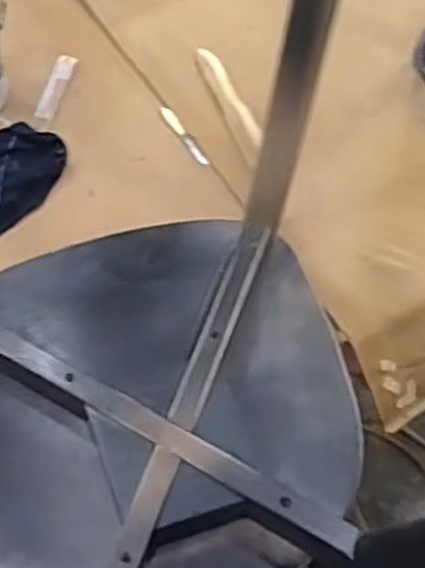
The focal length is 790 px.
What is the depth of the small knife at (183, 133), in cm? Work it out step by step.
Edge pixels: (160, 106), (209, 167)
True span across the view ≈ 9.9 cm
Span in the image = √((209 − 160)² + (167 − 106)²) = 78 px
Depth = focal length × true span / span in the image = 790 × 9.9 / 78 = 100.3 cm
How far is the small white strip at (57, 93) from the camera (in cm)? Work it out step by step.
Edge pixels: (70, 55), (42, 123)
True span across the view ≈ 9.5 cm
Span in the image = √((70 − 42)² + (123 − 55)²) = 74 px
Depth = focal length × true span / span in the image = 790 × 9.5 / 74 = 101.4 cm
